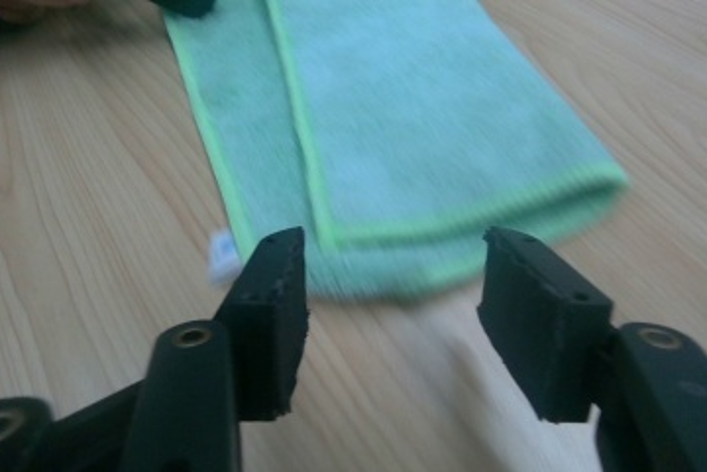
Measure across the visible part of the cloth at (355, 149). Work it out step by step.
True span ≈ 16.6 cm
Edge pixels: (207, 149), (607, 149)
Span in the image = 607 − 207 = 400 px
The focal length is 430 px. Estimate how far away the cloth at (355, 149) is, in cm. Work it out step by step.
Depth = focal length × true span ÷ span in the image = 430 × 16.6 ÷ 400 = 17.8 cm
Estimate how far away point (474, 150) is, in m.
0.173
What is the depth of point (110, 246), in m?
0.173
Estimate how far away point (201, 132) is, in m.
0.198
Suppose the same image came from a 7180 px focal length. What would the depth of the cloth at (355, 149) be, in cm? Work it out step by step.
Depth = focal length × true span ÷ span in the image = 7180 × 16.6 ÷ 400 = 298.0 cm
